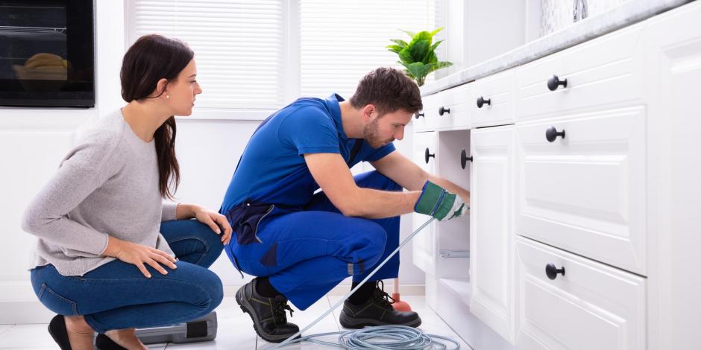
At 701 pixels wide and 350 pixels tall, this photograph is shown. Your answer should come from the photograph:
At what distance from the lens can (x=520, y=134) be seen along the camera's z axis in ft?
5.16

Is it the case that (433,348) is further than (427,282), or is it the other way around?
(427,282)

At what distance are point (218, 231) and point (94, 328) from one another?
45 centimetres

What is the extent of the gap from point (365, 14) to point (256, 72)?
0.62 meters

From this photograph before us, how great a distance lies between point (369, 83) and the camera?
2107 millimetres

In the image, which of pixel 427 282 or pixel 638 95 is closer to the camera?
pixel 638 95

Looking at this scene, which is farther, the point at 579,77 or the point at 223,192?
the point at 223,192

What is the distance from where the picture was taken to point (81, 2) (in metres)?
2.52

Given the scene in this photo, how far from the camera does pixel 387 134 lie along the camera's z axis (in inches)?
84.1

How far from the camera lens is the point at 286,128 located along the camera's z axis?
2.08 meters

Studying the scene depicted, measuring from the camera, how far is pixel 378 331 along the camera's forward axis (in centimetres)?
221

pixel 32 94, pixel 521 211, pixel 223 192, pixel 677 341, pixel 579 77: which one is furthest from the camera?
pixel 223 192

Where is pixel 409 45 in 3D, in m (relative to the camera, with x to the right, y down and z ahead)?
(0.27, -0.58, 2.81)

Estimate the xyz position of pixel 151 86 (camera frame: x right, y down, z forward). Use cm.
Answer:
(-52, -23, 164)

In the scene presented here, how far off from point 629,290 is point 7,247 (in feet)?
7.69

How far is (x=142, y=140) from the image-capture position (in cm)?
170

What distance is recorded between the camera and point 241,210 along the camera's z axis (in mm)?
2119

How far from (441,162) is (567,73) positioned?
104 centimetres

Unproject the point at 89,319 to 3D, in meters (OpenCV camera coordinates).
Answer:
(-0.68, 0.38, 1.63)

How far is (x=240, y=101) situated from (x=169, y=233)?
4.33 ft

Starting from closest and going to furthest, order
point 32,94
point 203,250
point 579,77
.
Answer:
point 579,77, point 203,250, point 32,94

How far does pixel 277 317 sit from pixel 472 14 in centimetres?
163

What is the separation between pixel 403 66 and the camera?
303cm
